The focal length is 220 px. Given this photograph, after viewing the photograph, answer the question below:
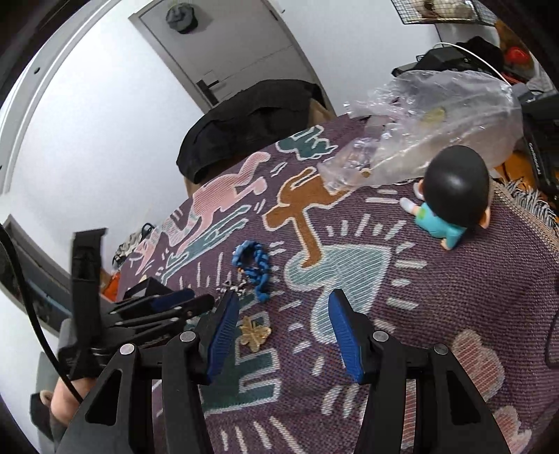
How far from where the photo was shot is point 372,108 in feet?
0.810

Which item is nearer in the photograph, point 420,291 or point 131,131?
point 420,291

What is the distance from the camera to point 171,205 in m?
1.735

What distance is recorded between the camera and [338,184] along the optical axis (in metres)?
0.289

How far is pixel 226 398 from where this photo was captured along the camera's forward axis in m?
0.170

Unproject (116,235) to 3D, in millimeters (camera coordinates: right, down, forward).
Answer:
(-1710, -50, 1724)

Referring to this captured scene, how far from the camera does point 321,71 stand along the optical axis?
1.189m

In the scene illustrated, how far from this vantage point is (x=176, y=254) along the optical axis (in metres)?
0.414

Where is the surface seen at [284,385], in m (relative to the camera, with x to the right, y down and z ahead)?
(0.001, 0.127, 0.158)

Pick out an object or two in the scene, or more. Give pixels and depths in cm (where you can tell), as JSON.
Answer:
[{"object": "gold butterfly brooch", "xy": [253, 333], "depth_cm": 20.4}, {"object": "clear plastic bag", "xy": [436, 115]}]

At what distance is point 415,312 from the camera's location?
0.468 feet

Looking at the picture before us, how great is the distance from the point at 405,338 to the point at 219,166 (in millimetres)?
645

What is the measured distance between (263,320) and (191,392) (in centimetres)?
17.1

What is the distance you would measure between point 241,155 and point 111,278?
2.463 metres

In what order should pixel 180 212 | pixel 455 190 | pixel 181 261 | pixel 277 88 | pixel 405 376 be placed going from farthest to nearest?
pixel 277 88 → pixel 180 212 → pixel 181 261 → pixel 455 190 → pixel 405 376

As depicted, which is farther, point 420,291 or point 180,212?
point 180,212

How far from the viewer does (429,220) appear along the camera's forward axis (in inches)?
6.44

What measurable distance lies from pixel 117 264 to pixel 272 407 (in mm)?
2239
